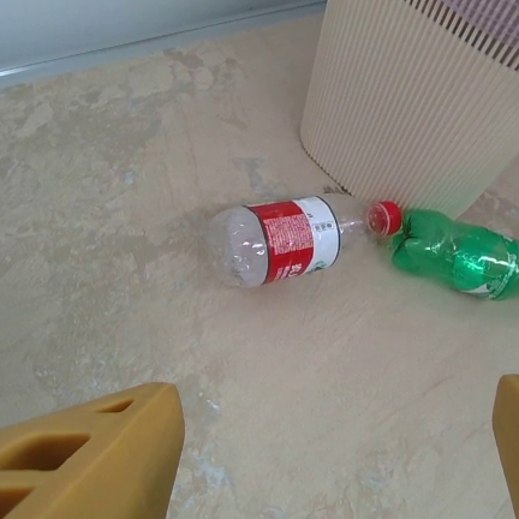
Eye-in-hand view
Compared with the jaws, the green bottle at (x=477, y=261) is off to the right.
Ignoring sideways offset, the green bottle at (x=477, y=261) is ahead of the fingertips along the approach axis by 11 inches.
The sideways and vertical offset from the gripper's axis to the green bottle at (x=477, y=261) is 5 inches right and 5 inches down.
